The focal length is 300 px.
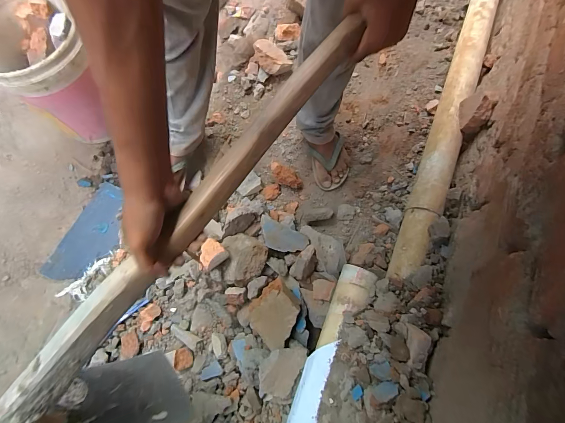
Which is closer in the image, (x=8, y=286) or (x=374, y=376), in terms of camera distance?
(x=374, y=376)

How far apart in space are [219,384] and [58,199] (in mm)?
827

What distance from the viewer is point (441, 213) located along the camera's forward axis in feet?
2.179

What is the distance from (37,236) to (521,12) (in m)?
1.516

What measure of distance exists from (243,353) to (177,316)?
206 mm

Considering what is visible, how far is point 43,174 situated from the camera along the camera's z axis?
3.503 feet

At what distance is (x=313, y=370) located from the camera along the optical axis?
557 mm

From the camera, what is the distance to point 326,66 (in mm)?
391

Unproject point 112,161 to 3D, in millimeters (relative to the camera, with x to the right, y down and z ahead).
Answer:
(-598, -176, 1070)

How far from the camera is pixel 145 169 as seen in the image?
33.4 centimetres

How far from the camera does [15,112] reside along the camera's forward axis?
1.162 metres

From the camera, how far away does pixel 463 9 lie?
1.019 meters

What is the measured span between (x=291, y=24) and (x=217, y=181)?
2.922 feet

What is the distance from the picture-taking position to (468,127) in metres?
0.718

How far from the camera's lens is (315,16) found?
56.4 cm

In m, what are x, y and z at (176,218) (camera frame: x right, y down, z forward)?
(-0.135, 0.009, 0.387)

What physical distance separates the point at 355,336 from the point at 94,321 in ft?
1.331

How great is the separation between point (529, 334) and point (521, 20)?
773mm

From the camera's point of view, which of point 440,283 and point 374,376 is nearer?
point 374,376

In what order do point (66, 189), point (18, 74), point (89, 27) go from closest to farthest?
point (89, 27) → point (18, 74) → point (66, 189)

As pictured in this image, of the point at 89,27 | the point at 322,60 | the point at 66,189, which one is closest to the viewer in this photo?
the point at 89,27

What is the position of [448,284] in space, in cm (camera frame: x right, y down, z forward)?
(30.7, 13.4, 56.2)

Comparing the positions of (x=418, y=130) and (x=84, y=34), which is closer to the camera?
(x=84, y=34)
